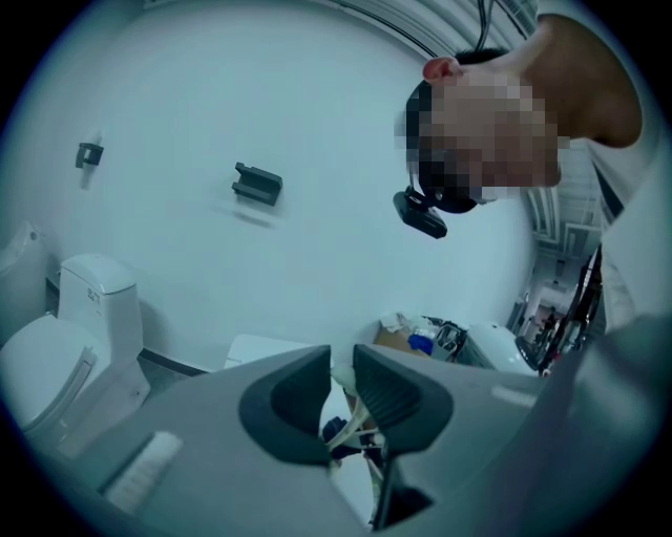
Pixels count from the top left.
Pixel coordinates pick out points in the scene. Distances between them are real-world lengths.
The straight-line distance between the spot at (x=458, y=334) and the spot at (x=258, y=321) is 91.9cm.
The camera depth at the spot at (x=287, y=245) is 63.1cm.
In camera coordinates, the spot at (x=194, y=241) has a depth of 51.2cm.
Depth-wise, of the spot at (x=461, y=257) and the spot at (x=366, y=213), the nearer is the spot at (x=366, y=213).
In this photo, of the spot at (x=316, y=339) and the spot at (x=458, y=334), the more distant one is the spot at (x=316, y=339).
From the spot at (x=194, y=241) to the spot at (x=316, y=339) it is 72.3cm.
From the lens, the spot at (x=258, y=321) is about 66.8cm away.
